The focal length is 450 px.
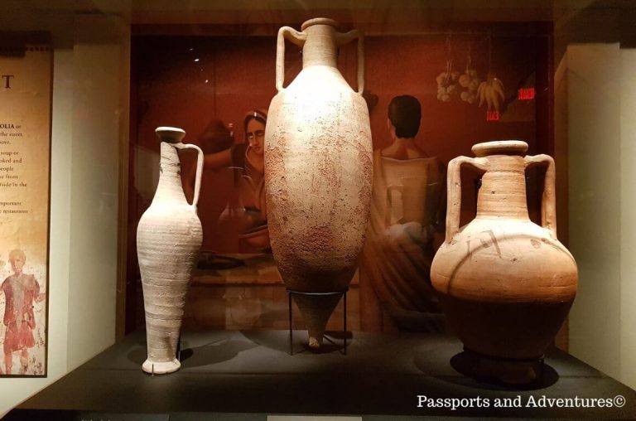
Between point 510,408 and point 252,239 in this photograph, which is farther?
point 252,239

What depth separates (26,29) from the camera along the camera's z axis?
1.45m

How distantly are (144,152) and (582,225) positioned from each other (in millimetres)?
1562

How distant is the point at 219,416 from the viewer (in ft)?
3.48

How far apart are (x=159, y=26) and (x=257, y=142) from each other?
1.75 ft

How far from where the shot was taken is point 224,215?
5.70 feet

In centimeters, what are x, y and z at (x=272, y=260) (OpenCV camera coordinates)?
(-18, 20, 178)

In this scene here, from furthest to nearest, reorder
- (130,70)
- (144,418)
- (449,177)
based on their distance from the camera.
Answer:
(130,70) > (449,177) > (144,418)

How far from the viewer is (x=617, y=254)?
1488 mm

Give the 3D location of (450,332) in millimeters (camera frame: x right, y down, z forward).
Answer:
(517, 475, 1766)

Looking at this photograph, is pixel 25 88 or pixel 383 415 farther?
pixel 25 88

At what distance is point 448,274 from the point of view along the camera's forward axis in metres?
1.29

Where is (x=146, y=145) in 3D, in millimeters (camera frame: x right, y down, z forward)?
(-634, -241, 1681)

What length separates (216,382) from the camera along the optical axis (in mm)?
1265

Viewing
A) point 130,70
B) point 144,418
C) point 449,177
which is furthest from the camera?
point 130,70

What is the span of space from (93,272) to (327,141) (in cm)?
100

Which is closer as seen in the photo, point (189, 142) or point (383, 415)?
point (383, 415)

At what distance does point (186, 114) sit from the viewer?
5.69 feet

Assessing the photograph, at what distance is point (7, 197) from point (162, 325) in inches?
27.1

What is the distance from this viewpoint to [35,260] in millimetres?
1591

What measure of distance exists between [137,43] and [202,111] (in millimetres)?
325

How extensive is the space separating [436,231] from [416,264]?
5.9 inches

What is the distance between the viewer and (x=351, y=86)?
1.67 m
